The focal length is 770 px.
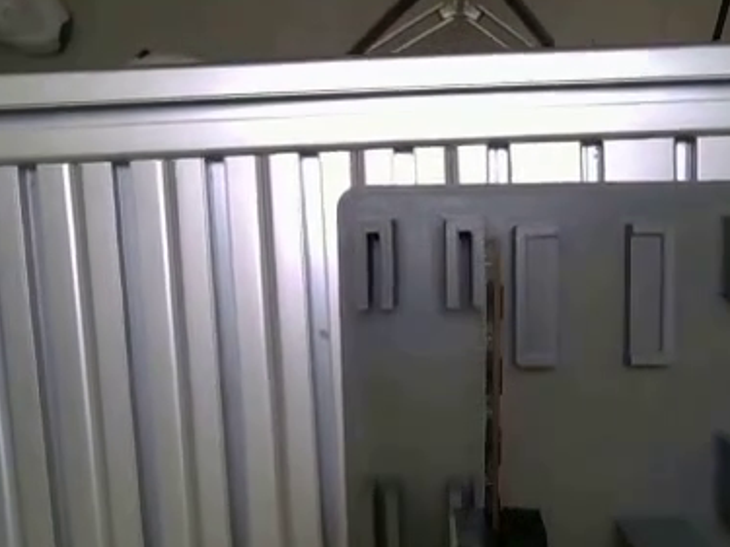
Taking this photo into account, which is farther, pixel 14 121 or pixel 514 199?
pixel 14 121

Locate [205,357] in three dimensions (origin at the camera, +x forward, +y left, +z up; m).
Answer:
(0.337, 0.068, -0.036)

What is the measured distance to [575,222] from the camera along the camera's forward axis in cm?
31.4

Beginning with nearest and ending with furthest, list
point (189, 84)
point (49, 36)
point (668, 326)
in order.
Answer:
point (668, 326) < point (189, 84) < point (49, 36)

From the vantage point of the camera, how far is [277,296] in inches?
13.16

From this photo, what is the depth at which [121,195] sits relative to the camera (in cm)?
34.0

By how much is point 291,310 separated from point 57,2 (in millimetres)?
983

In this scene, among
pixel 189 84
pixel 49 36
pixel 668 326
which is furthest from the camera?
pixel 49 36

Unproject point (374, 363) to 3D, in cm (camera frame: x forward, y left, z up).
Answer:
(32.3, -0.4, -3.8)

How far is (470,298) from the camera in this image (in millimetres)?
311

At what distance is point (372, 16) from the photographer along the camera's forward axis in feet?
3.614

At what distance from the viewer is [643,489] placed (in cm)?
31.7

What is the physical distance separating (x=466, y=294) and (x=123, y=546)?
0.619ft

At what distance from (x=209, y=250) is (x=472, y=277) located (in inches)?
4.47

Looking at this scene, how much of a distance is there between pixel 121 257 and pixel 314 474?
4.90 inches

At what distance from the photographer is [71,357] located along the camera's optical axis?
1.122 ft

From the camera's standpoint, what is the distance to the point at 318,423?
1.102ft

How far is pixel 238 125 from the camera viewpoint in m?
0.333

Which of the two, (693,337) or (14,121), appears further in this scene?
(14,121)

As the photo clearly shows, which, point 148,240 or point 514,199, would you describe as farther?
point 148,240

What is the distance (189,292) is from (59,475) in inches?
3.99

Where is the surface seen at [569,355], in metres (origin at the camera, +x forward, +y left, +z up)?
(0.317, -0.086, -0.034)

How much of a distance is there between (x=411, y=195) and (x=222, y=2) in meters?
0.899
